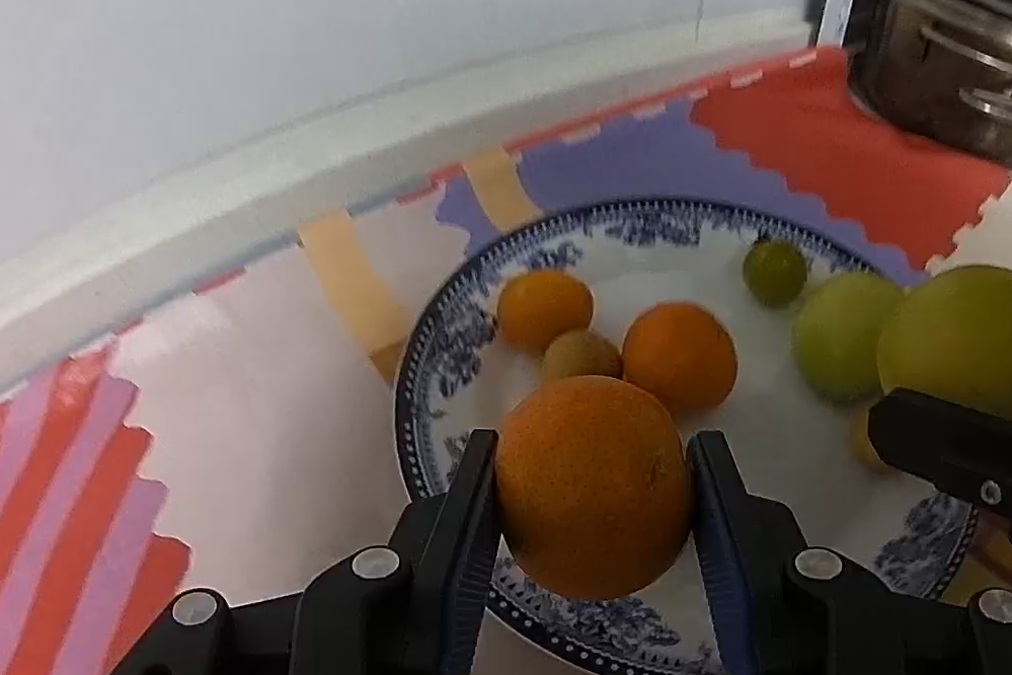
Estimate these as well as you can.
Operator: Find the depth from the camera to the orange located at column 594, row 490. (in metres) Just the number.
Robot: 0.092
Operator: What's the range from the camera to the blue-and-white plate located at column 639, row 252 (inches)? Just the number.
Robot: 10.8
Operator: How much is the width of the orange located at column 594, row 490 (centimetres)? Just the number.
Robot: 3.1
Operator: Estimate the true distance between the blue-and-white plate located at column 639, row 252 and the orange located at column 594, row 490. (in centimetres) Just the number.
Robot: 19.1
